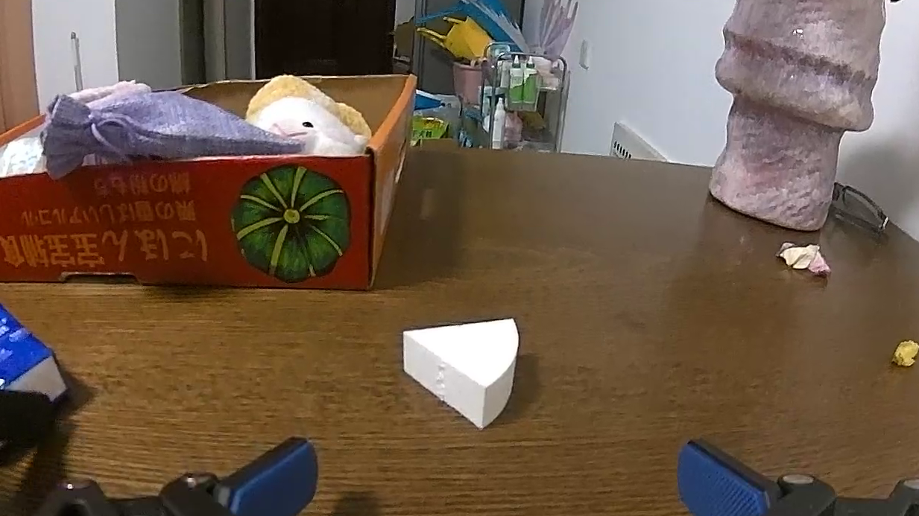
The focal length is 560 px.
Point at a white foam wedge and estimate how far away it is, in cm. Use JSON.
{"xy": [468, 368], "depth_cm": 19.1}
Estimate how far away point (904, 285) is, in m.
0.339
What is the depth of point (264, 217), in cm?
23.6
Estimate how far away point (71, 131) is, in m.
0.177
